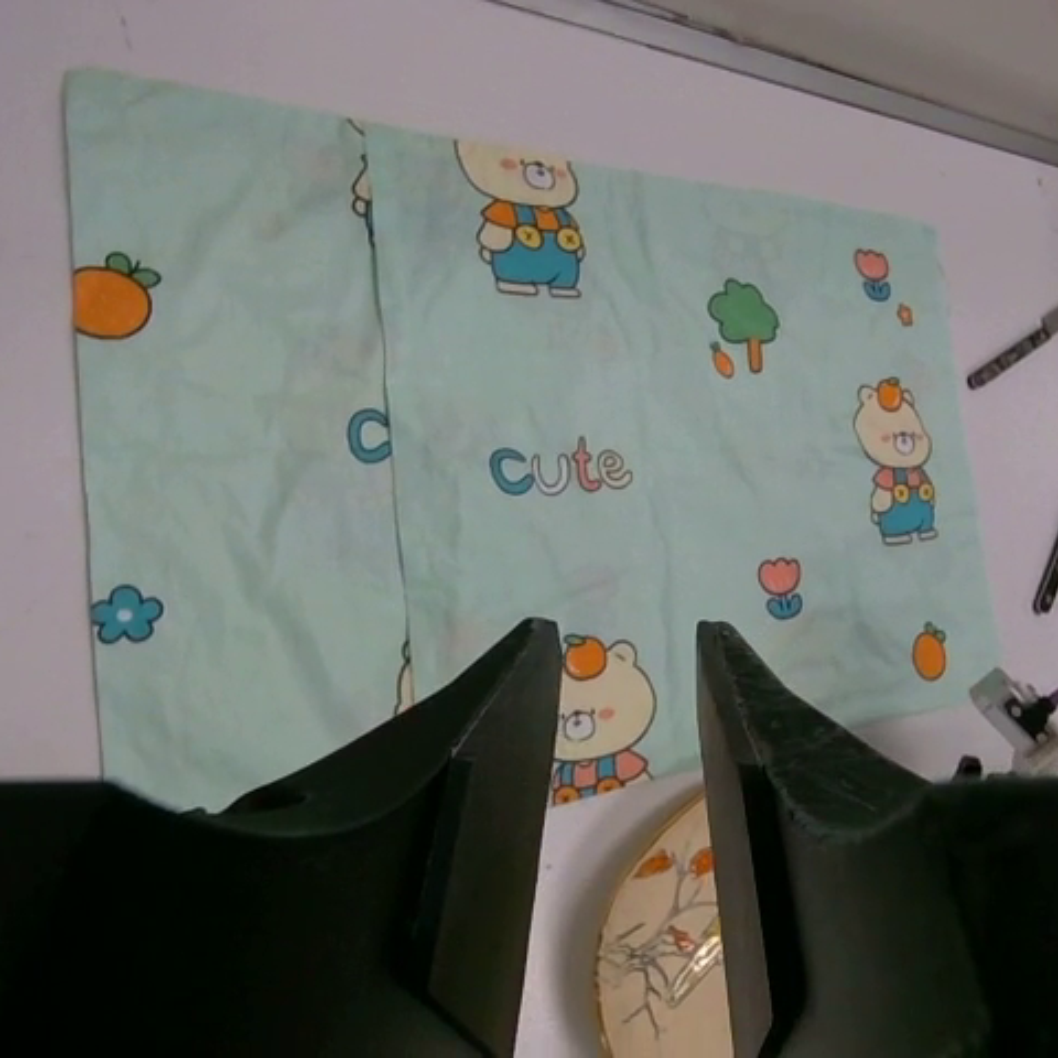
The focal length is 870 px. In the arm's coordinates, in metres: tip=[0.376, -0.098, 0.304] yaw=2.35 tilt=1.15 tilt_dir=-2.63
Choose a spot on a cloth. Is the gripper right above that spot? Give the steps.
Cloth: at (426, 391)
Going straight down, the gripper lands at: (323, 679)
Offset right in the picture ≈ 0.039 m
Offset up in the picture ≈ 0.145 m
Picture right, in the arm's axes = (cos(yaw), sin(yaw)) = (cos(2.35), sin(2.35)) = (-0.703, 0.711)
Picture up, in the arm's axes = (-sin(yaw), cos(yaw)) = (-0.711, -0.703)
Move = offset right * picture right + offset up * picture up = 0.039 * (-0.703, 0.711) + 0.145 * (-0.711, -0.703) = (-0.131, -0.074) m
Goal = tip + move = (0.376, -0.098) + (-0.131, -0.074) = (0.245, -0.172) m
Length of the move = sqrt((-0.131)^2 + (-0.074)^2) = 0.150 m
Lined up (within 0.02 m)? 0.150 >= 0.02, so no
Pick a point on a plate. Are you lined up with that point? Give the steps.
Plate: at (662, 992)
Going straight down, the gripper lands at: (323, 679)
Offset right in the picture ≈ 0.180 m
Offset up in the picture ≈ -0.164 m
Picture right, in the arm's axes = (cos(yaw), sin(yaw)) = (cos(2.35), sin(2.35)) = (-0.703, 0.711)
Picture up, in the arm's axes = (-sin(yaw), cos(yaw)) = (-0.711, -0.703)
Move = offset right * picture right + offset up * picture up = 0.180 * (-0.703, 0.711) + (-0.164) * (-0.711, -0.703) = (-0.010, 0.243) m
Goal = tip + move = (0.376, -0.098) + (-0.010, 0.243) = (0.366, 0.145) m
Length of the move = sqrt((-0.010)^2 + 0.243^2) = 0.243 m
Lined up (within 0.02 m)? 0.243 >= 0.02, so no
